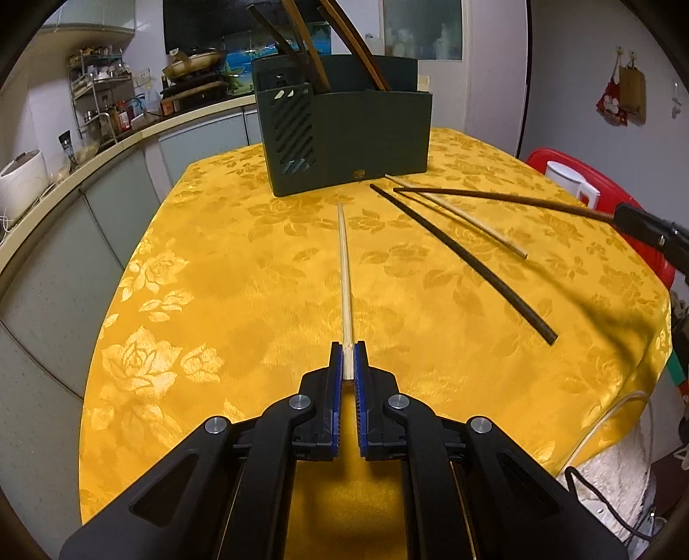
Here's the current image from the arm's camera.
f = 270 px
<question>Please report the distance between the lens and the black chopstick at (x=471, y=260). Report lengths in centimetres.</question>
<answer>Approx. 19.3 cm</answer>
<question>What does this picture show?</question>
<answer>A black gripper holds a pale chopstick over a table with a yellow floral cloth, where more chopsticks and a dark green holder sit in a kitchen, and another gripper at the right holds a brown chopstick.</answer>
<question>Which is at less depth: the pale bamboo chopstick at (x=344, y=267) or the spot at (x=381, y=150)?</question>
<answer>The pale bamboo chopstick at (x=344, y=267)</answer>
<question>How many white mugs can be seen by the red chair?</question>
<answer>There is one white mug by the red chair.</answer>
